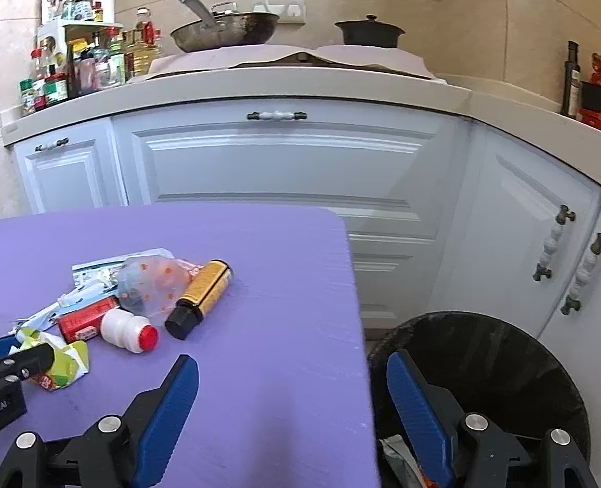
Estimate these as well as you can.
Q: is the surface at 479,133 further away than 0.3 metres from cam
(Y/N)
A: Y
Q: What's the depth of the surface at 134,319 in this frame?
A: 0.186 metres
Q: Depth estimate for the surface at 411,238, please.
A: 0.746 metres
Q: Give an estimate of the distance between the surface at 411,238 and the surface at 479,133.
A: 0.304 metres
